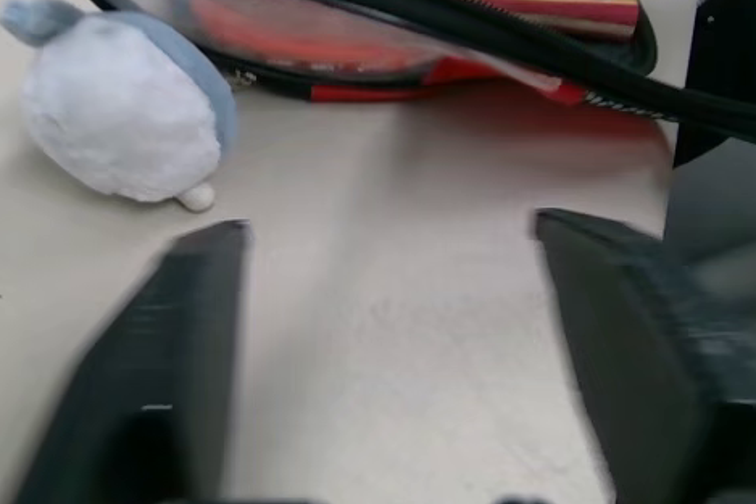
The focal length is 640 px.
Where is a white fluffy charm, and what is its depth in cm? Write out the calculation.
Location: (128, 107)
Edges: (22, 86), (236, 124)
Span in the image = √((236 − 22)² + (124 − 86)²) = 217 px
Actual span ≈ 6.8 cm
Depth = focal length × actual span ÷ span in the image = 640 × 6.8 ÷ 217 = 20.1 cm
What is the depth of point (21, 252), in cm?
21.8
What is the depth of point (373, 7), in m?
0.143
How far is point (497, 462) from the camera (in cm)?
17.0
